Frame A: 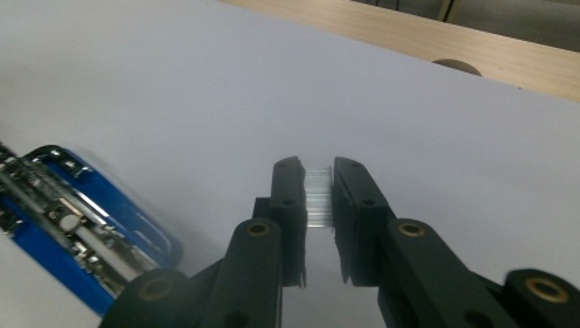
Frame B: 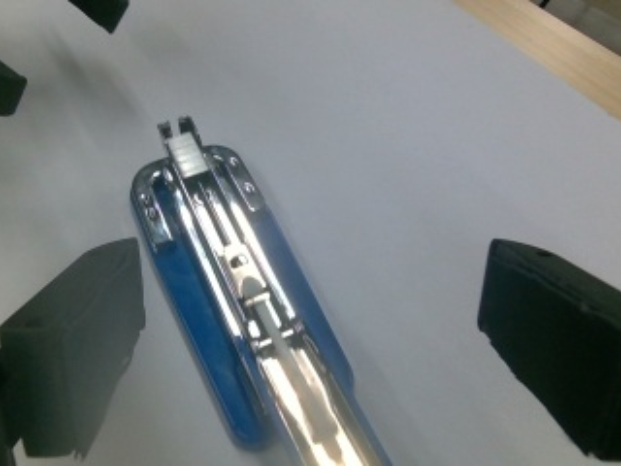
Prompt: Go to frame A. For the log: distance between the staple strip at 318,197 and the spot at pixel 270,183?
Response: 0.101 m

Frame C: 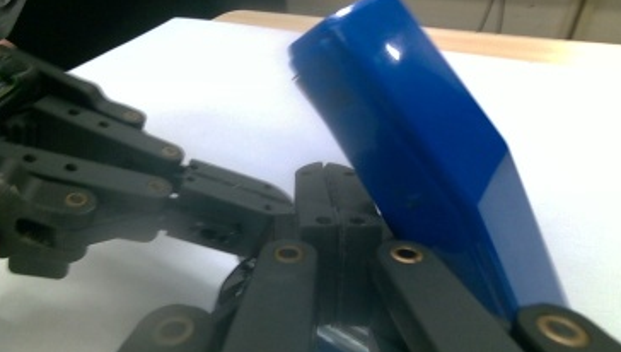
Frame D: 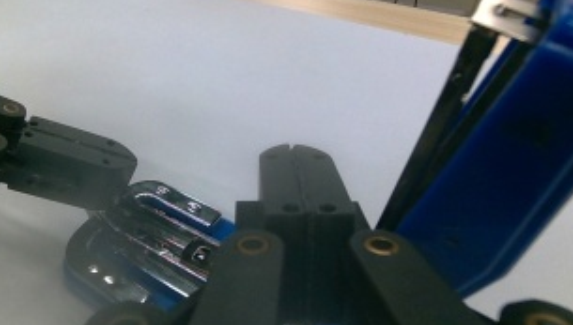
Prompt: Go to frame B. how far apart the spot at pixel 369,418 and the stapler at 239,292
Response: 0.067 m

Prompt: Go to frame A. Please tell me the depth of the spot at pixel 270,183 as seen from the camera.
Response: 0.189 m

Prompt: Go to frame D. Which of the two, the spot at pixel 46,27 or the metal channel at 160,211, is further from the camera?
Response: the spot at pixel 46,27

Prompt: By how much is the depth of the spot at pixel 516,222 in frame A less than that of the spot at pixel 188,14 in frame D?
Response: 0.176 m

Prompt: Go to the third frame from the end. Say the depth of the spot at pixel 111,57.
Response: 0.261 m

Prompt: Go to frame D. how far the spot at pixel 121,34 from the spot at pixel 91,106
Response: 0.095 m

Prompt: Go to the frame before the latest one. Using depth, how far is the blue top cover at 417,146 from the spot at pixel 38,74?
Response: 0.128 m

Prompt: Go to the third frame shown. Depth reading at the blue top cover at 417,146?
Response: 0.067 m

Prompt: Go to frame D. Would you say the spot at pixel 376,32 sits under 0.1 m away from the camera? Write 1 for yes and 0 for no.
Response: 0

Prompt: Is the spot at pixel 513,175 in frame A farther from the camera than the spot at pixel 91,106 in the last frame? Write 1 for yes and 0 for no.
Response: 0

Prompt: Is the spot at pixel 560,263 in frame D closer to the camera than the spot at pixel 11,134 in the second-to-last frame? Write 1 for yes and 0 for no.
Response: 0

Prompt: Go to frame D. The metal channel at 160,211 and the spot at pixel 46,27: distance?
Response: 0.254 m

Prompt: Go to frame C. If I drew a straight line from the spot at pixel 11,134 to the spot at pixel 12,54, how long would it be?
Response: 0.034 m

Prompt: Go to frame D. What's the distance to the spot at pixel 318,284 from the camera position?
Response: 0.080 m

